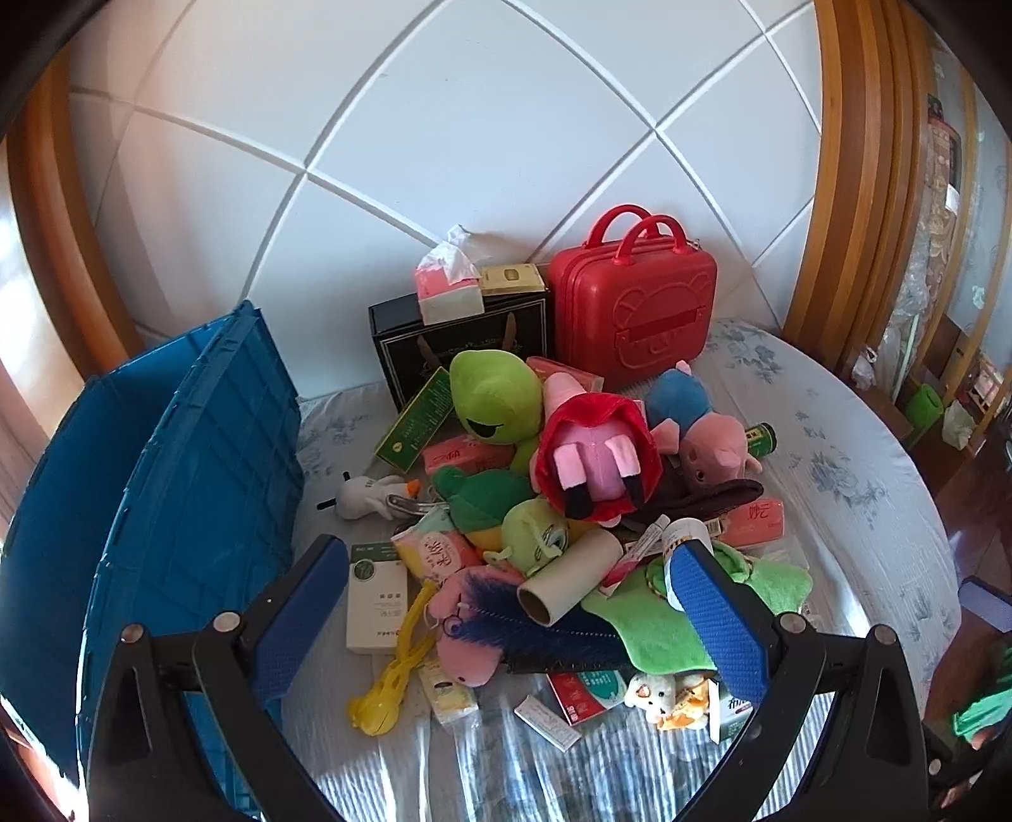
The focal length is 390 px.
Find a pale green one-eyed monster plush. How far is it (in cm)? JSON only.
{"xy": [497, 395], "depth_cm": 41.0}
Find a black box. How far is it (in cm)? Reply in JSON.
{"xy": [409, 349], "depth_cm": 56.0}
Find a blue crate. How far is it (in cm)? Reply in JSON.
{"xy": [205, 518], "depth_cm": 25.8}
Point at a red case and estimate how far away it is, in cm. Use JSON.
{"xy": [634, 301], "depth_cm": 52.6}
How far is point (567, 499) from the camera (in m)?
0.308
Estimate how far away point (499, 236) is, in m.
0.614
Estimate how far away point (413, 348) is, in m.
0.560
